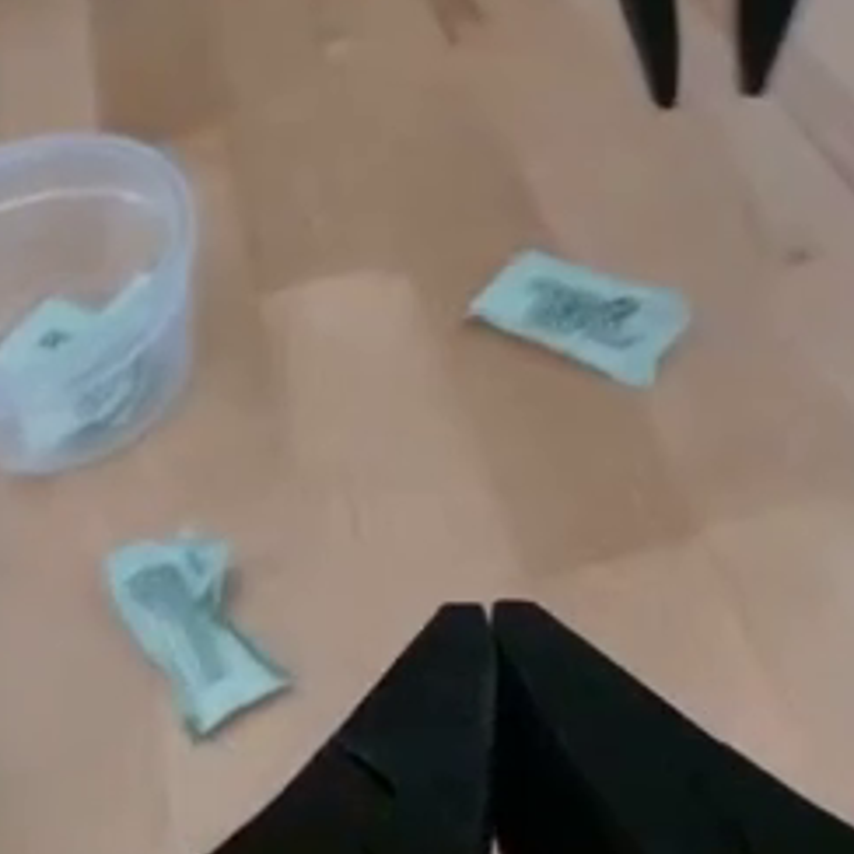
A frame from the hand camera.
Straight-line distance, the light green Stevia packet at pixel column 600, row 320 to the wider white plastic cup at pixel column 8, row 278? It comes to 18.2 cm.
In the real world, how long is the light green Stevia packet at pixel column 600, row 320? Best guess, 5.6 cm.
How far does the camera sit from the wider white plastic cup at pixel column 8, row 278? Somewhere near 35.5 cm.
